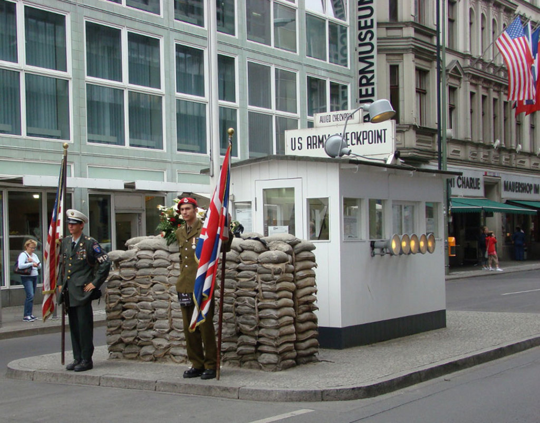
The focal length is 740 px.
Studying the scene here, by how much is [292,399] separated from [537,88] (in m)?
28.0

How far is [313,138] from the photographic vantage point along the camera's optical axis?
1288 centimetres

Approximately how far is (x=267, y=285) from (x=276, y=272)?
0.19 metres

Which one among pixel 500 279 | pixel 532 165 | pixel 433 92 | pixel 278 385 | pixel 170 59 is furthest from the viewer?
pixel 532 165

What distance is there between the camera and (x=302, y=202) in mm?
10414

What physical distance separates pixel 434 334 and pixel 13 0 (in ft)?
44.6

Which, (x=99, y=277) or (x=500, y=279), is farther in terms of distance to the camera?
(x=500, y=279)

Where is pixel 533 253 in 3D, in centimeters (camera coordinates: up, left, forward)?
(-241, -1496, 4209)

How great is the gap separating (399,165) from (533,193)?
34.8 metres

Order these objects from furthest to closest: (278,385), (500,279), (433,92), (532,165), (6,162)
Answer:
(532,165) → (433,92) → (500,279) → (6,162) → (278,385)

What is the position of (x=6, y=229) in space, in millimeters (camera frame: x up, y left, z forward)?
(-456, 6596, 18594)

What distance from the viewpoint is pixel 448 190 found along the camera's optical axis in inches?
1112

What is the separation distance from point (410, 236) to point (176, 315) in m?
4.02

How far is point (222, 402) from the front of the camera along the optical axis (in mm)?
7457

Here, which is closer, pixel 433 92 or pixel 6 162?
pixel 6 162

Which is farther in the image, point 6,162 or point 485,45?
point 485,45

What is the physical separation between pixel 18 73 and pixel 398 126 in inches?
725

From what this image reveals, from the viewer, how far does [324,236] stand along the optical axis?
10281mm

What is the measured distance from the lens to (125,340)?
957 cm

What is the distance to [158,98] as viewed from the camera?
2244 cm

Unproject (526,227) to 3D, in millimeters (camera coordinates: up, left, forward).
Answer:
(-926, -14772, 42750)

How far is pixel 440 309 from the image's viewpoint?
1223 centimetres

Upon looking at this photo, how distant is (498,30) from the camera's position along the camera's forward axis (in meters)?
40.5
